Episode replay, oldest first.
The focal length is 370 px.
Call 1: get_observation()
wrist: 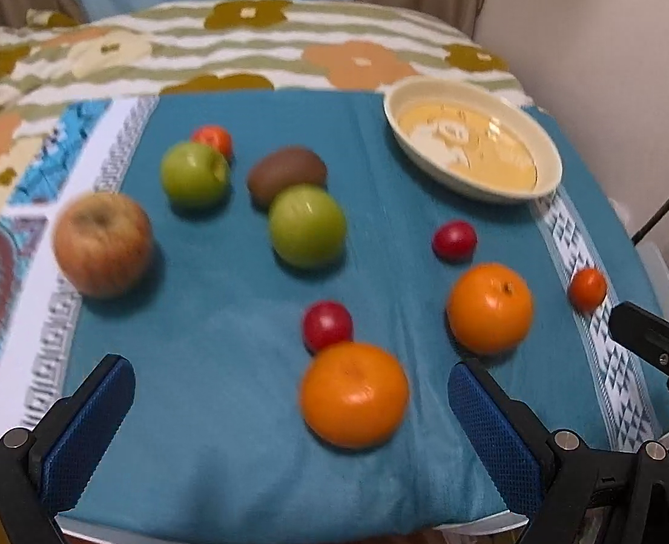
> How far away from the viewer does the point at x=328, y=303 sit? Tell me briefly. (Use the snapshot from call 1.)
8.8 inches from the camera.
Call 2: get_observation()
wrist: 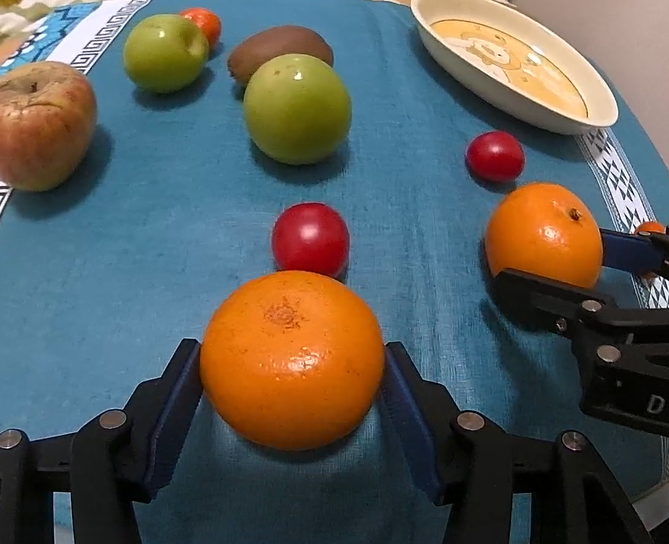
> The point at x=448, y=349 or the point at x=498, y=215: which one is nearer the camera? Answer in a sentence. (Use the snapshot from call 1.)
The point at x=448, y=349 is nearer.
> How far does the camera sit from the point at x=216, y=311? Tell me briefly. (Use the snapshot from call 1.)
Maybe 9.3 inches.
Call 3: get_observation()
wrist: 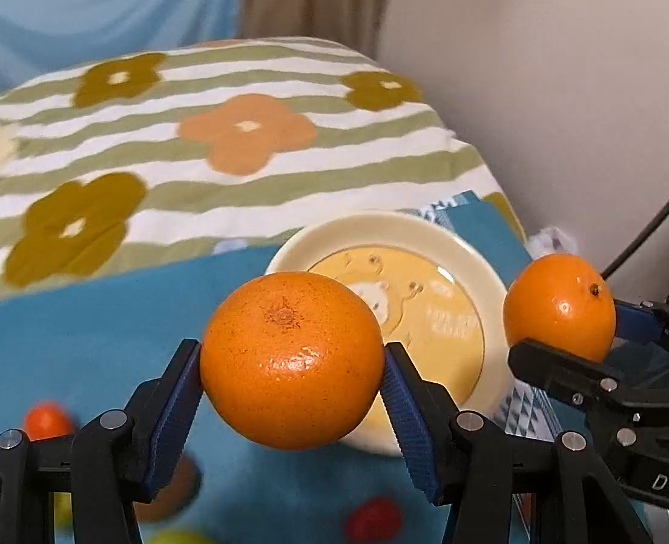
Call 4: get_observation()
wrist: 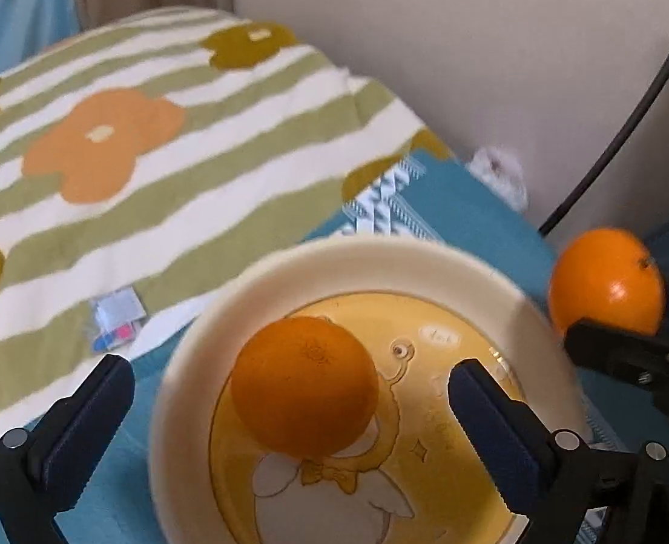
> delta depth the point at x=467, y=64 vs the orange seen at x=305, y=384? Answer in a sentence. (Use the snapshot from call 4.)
That's about 20.2 inches.
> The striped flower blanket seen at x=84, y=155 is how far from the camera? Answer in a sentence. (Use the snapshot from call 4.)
That's 18.2 inches.
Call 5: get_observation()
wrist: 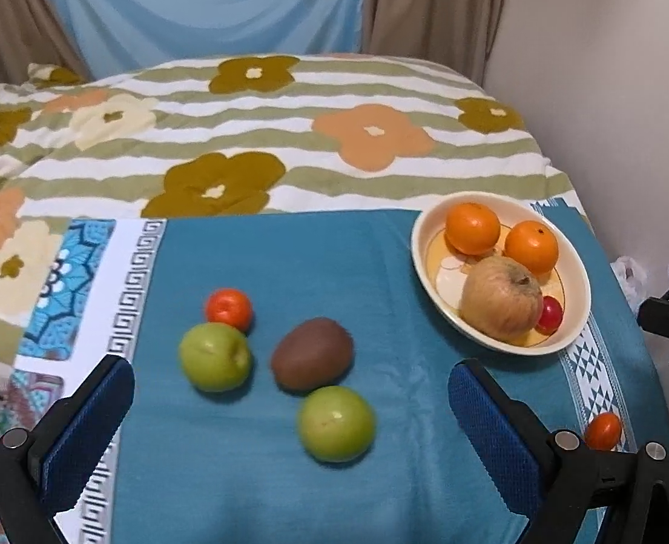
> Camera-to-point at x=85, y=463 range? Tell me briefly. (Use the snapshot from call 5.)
Roughly 2.6 inches from the viewpoint.
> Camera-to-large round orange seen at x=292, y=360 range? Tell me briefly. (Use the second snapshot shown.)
Approximately 3.7 inches.
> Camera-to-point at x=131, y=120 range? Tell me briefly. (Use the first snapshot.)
13.4 inches, roughly.
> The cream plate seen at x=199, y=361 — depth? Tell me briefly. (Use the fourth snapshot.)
Roughly 5.6 inches.
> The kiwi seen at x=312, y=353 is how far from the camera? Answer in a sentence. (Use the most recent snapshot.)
The kiwi seen at x=312, y=353 sits about 10.3 inches away.
